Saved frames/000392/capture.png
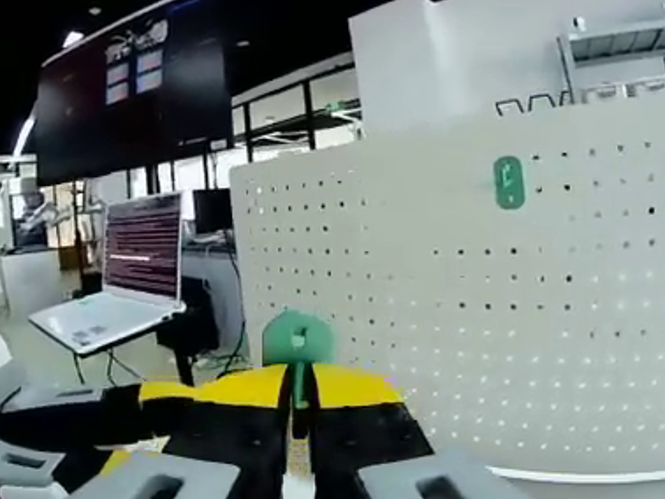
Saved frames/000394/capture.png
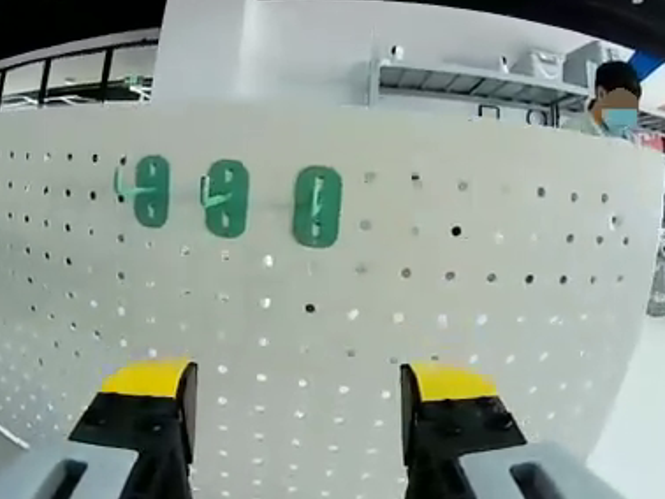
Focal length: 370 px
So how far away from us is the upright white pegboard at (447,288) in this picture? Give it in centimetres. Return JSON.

{"answer_cm": 20.6}

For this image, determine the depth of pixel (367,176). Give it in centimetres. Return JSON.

{"answer_cm": 19.7}

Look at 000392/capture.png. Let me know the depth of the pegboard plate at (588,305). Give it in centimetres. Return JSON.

{"answer_cm": 26.5}

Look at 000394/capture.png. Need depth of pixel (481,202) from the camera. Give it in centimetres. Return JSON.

{"answer_cm": 19.6}

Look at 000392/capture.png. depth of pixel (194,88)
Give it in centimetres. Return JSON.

{"answer_cm": 60.1}

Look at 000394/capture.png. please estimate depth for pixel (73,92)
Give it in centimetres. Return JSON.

{"answer_cm": 318.0}

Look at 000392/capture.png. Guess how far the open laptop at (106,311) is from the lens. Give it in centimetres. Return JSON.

{"answer_cm": 69.3}

